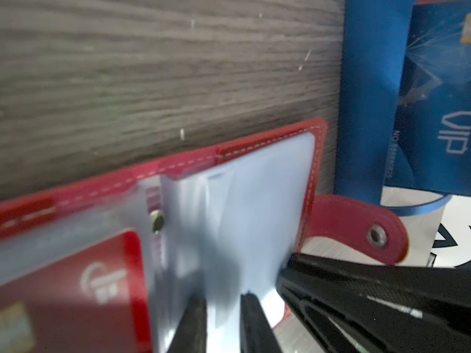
In a horizontally flipped print of this photo, which half, left or right, should you tell a friend to check for the part of the blue plastic rack @ (368, 84)?
(A) right (B) left
=> (B)
Sweeping left in the camera image, does the gripper travel toward or away from the dark blue vip card @ (462, 98)?
(A) toward (B) away from
=> (B)
With sorted(objs, key=lambda o: o.x), would the dark blue vip card @ (462, 98) appear before or after a detection at the image's centre column?
(A) before (B) after
=> (B)
